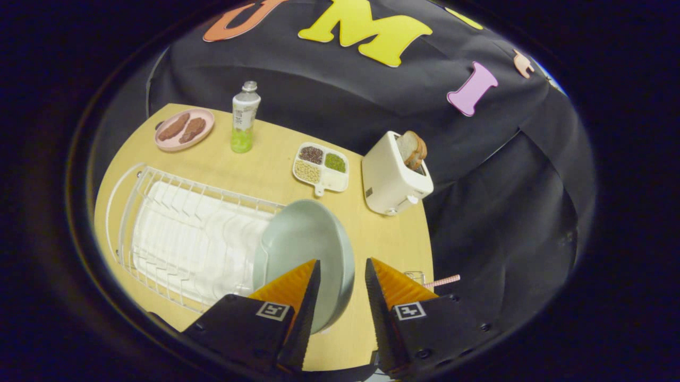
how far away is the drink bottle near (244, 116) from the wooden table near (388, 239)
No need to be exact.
51 centimetres

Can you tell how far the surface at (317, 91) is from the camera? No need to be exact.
47 centimetres

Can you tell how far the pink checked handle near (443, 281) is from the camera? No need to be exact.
26 centimetres

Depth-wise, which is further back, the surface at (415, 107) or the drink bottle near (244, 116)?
the surface at (415, 107)

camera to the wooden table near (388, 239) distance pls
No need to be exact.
46 centimetres

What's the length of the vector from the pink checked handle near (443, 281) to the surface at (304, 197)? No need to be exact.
39 centimetres

